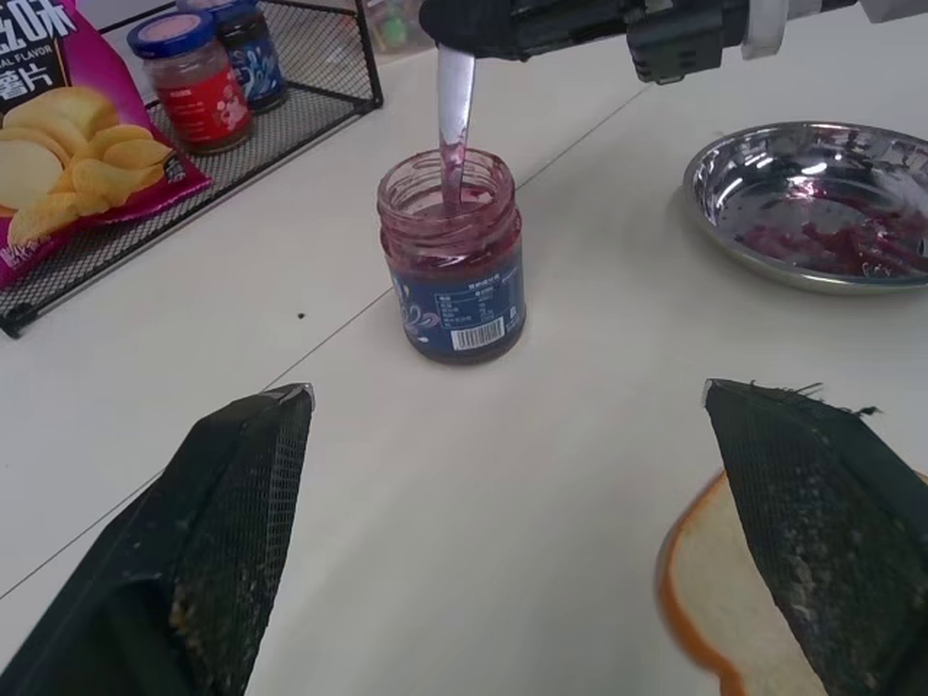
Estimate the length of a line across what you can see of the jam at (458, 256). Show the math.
Actual span ≈ 5.4 cm
Edge pixels: (387, 264), (521, 249)
Span in pixels = √((521 − 387)² + (264 − 249)²) = 135 px
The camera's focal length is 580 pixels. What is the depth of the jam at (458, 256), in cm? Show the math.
Depth = focal length × actual span ÷ span in pixels = 580 × 5.4 ÷ 135 = 23.2 cm
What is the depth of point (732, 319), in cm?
26.1
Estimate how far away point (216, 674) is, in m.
0.064
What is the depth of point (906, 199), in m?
0.291
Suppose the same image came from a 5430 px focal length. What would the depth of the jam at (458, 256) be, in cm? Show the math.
Depth = focal length × actual span ÷ span in pixels = 5430 × 5.4 ÷ 135 = 217.2 cm
